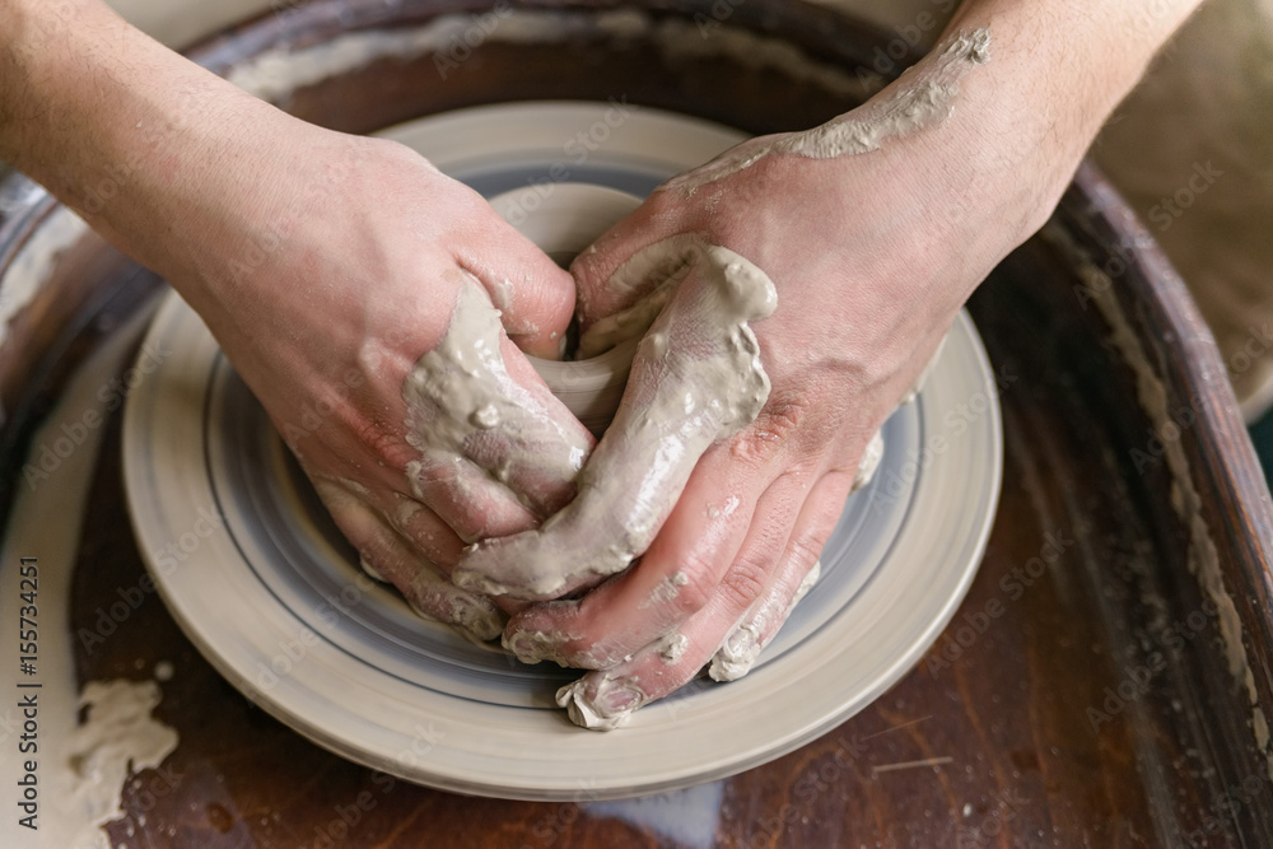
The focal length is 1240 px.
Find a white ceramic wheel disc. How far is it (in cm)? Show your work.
Pixel: (486, 695)
Edge pixels: (143, 542), (977, 555)
Size in pixels = sqrt((977 - 143)^2 + (555 - 542)^2) = 834 px
Physical size: about 28.5 cm
Distance from the camera = focal length * physical size / size in pixels = 1240 * 28.5 / 834 = 42.4 cm
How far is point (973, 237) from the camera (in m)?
0.418
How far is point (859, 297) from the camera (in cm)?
40.7
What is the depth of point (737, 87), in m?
0.567
